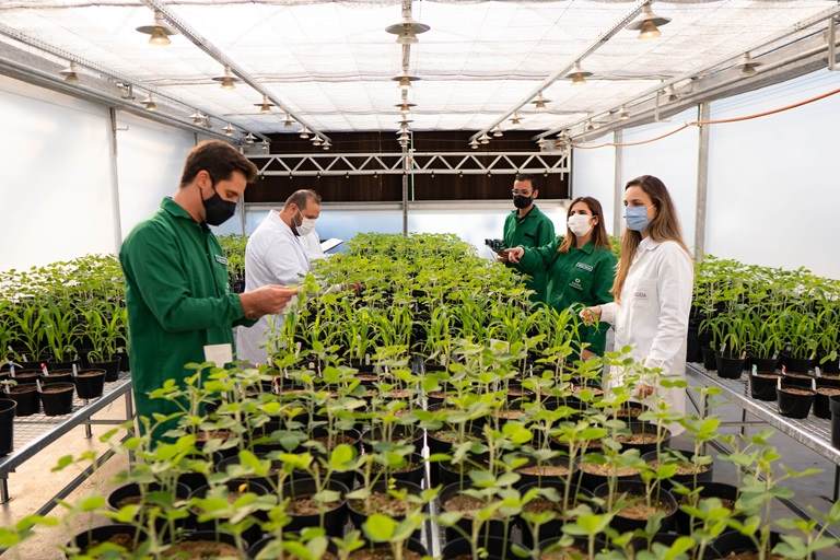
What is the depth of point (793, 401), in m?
2.773
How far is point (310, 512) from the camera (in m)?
1.569
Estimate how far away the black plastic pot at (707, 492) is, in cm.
172.6
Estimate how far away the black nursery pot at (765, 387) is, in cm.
305.7
